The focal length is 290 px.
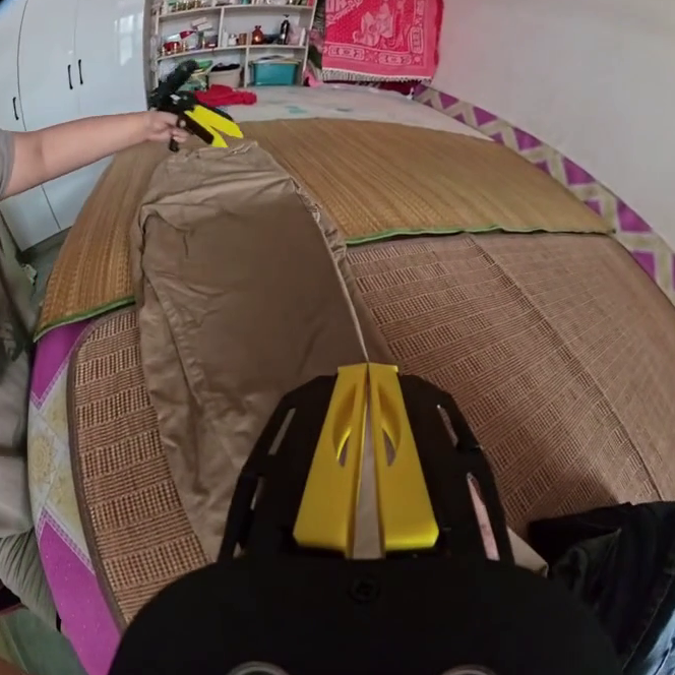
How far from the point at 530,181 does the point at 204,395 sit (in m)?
1.871

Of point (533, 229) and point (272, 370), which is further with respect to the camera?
point (533, 229)

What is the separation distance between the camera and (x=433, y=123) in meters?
1.788

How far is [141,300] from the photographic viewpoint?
0.500 meters

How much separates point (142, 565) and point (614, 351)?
1.163 metres

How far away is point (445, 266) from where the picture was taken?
67.3 cm

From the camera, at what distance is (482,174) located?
1187 mm

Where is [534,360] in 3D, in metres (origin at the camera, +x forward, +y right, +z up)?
(0.536, 0.422, -0.040)

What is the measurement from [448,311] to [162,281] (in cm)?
57.7

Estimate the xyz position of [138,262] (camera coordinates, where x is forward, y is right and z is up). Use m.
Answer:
(0.543, -0.425, 0.167)

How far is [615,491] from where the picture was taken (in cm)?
35.9

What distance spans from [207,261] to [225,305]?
0.428 feet

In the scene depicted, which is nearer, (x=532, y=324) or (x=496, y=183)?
(x=532, y=324)

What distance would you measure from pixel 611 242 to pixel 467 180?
3.176ft

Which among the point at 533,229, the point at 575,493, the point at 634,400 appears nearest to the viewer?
the point at 575,493

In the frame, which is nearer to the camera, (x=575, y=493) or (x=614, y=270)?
(x=575, y=493)

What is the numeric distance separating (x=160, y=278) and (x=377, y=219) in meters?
0.548

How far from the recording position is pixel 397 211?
2.625 feet

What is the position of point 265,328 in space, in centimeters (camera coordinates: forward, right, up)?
(47.6, -11.8, 1.5)

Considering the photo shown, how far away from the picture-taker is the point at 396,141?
1.275 metres

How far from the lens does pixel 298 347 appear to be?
1.501 feet

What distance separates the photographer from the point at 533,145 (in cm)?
167.2

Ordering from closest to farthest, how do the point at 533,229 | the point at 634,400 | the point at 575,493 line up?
the point at 575,493 → the point at 634,400 → the point at 533,229
